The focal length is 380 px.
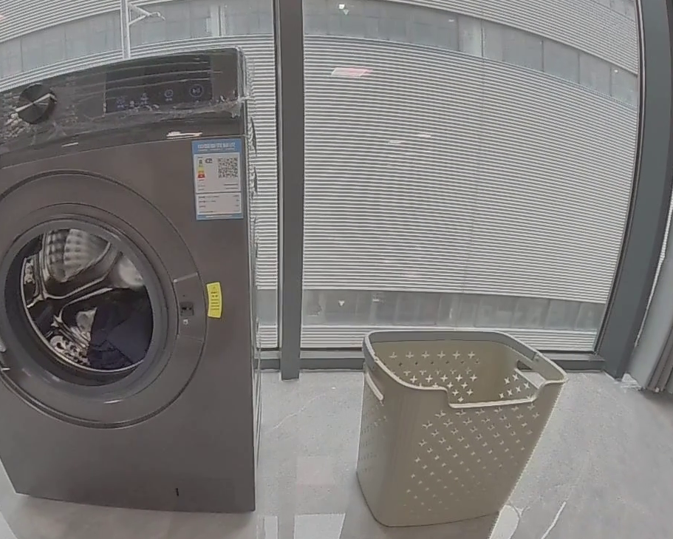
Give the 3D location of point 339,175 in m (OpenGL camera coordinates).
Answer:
(0.014, 0.300, -1.273)

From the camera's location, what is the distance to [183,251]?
543 millimetres

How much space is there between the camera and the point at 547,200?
4.738 ft

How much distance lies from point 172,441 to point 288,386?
0.67 m

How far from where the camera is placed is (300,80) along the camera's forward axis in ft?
3.64

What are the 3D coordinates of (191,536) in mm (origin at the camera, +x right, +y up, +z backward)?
(-274, -519, -595)

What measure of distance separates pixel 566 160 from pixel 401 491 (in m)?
1.35

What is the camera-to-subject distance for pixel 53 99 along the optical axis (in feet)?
1.49

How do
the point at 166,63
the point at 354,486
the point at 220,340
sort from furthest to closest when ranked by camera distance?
the point at 354,486 > the point at 220,340 > the point at 166,63

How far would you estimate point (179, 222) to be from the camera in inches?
20.80

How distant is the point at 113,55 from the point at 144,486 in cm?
129.6

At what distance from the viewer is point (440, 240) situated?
1398 mm

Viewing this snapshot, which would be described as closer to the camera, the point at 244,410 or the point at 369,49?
the point at 244,410

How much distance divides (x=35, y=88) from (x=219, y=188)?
309 millimetres

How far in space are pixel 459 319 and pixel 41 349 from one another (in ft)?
4.58

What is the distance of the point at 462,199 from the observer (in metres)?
1.38

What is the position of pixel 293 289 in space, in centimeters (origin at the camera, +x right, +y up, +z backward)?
(-13.6, -6.2, -125.4)

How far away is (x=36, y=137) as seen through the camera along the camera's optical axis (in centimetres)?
45.7

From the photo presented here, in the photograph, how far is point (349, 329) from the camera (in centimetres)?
142.6

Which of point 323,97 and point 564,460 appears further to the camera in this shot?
point 323,97

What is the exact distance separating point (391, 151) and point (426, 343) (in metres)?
0.68

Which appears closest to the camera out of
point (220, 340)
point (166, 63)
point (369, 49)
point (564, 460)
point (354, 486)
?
point (166, 63)

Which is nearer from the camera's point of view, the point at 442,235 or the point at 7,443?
the point at 7,443
